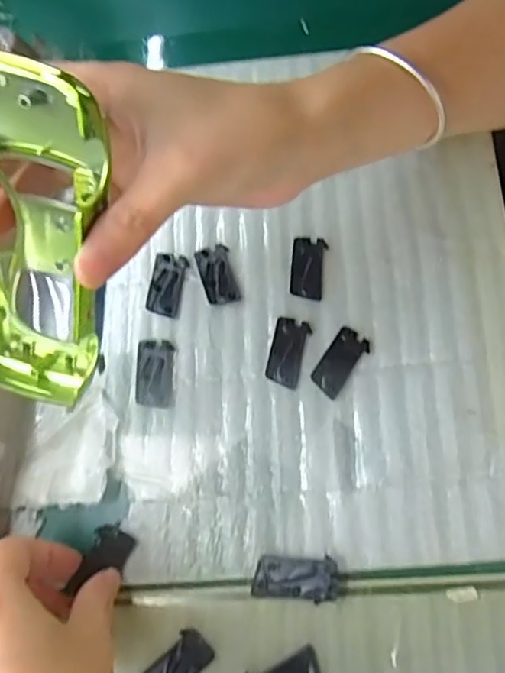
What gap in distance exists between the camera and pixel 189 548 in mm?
303

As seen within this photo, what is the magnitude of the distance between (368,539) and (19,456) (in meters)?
0.174

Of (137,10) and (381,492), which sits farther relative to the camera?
(137,10)

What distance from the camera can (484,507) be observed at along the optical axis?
28.1cm

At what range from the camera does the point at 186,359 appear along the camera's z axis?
319 mm

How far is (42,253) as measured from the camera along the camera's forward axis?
0.820 ft

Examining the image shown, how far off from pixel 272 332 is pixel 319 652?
0.144 metres

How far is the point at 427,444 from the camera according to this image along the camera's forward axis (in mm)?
287

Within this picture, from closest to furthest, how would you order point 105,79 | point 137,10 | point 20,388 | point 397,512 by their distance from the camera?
point 105,79, point 20,388, point 397,512, point 137,10

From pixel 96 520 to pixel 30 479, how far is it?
0.128 ft

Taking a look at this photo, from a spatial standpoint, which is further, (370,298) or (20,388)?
(370,298)

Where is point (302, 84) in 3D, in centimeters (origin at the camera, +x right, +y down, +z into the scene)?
(2.0, -10.0, 23.2)

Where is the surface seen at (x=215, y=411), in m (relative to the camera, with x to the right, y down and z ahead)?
(-0.017, 0.035, 0.311)

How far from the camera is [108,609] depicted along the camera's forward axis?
0.881 ft

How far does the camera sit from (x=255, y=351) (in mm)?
312

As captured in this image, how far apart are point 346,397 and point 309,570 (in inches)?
3.07

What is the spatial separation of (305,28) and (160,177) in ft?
0.677

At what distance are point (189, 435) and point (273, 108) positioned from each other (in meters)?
0.165

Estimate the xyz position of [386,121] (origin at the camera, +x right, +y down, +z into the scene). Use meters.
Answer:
(0.058, -0.093, 0.251)

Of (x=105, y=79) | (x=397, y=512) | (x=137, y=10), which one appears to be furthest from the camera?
(x=137, y=10)

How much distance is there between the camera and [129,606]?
30.3 centimetres

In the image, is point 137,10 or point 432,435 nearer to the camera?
point 432,435

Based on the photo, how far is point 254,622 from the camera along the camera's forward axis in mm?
291
